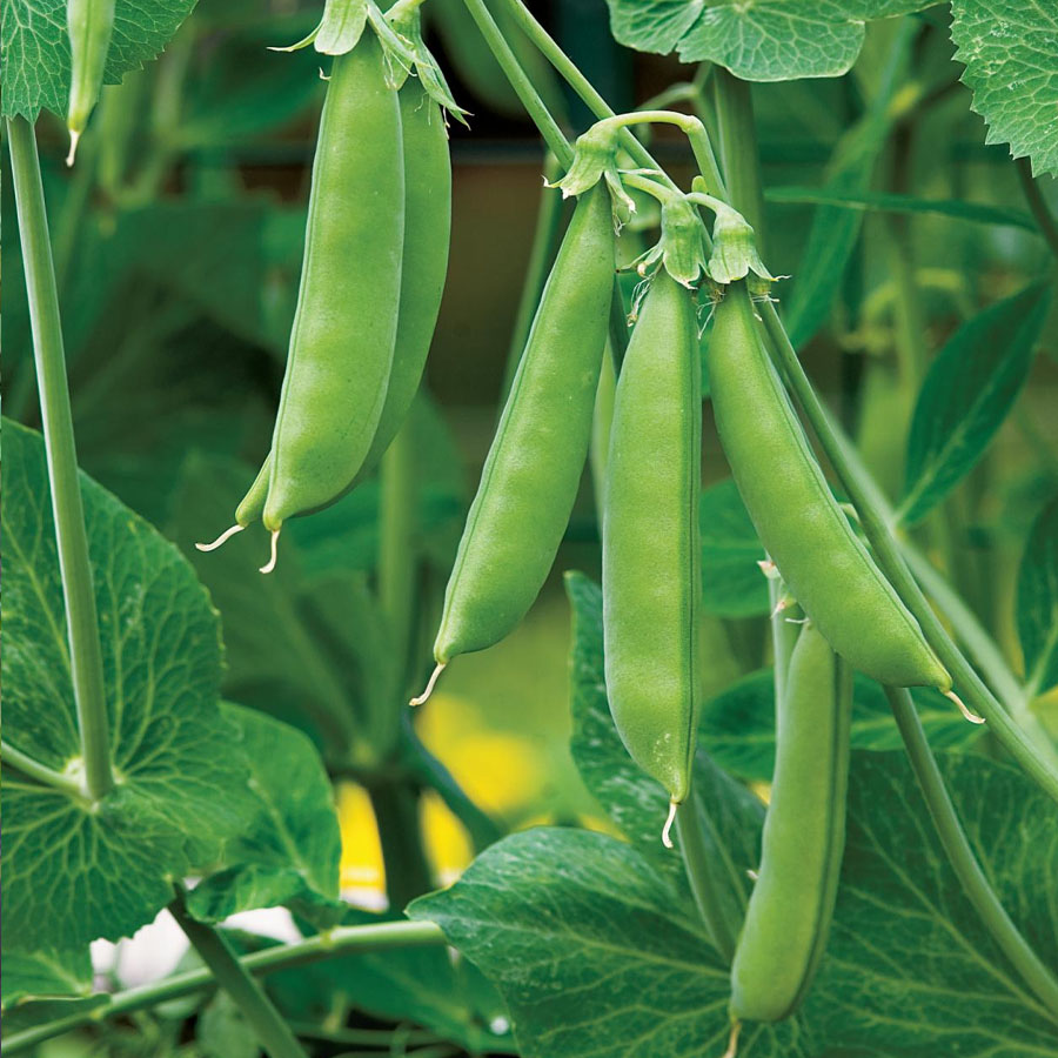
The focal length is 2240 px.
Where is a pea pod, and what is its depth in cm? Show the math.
Location: (654, 537)
Opposite edges: (663, 269), (673, 801)
Span in pixels = sqrt((673 - 663)^2 + (801 - 269)^2) = 532 px
Actual span ≈ 7.3 cm
Distance from the camera = focal length * actual span / span in pixels = 2240 * 7.3 / 532 = 30.7 cm
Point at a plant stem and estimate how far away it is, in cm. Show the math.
Location: (59, 456)
Opposite edges: (21, 118), (101, 795)
Span in pixels = sqrt((101 - 21)^2 + (795 - 118)^2) = 682 px
Actual span ≈ 10.3 cm
Distance from the camera = focal length * actual span / span in pixels = 2240 * 10.3 / 682 = 33.8 cm
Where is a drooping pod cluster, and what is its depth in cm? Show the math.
Location: (359, 289)
Opposite edges: (269, 567), (377, 40)
Span in pixels = sqrt((377 - 269)^2 + (567 - 40)^2) = 538 px
Actual span ≈ 7.2 cm
Distance from the camera = focal length * actual span / span in pixels = 2240 * 7.2 / 538 = 30.0 cm
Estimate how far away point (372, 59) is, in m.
0.300
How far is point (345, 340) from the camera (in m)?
0.300
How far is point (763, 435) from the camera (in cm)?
30.6
